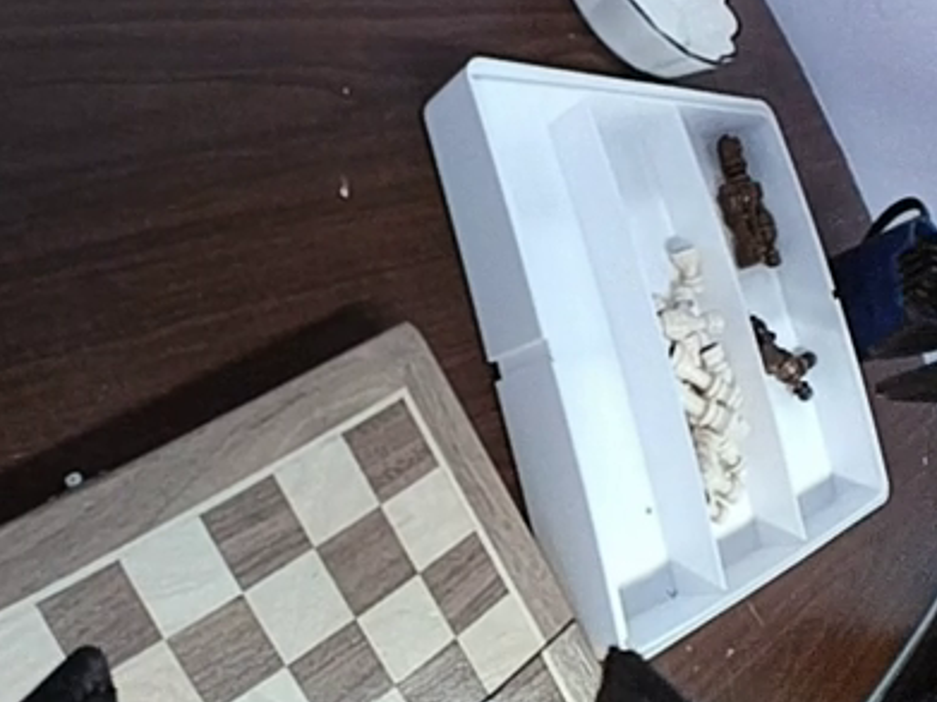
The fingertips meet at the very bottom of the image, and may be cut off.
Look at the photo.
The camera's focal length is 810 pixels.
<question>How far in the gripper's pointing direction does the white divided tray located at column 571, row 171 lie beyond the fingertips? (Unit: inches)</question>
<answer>13.3</answer>
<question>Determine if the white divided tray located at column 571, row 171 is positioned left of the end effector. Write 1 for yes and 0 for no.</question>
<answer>0</answer>
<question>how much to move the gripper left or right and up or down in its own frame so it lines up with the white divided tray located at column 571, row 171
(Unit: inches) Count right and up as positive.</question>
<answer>[4.4, -1.3]</answer>
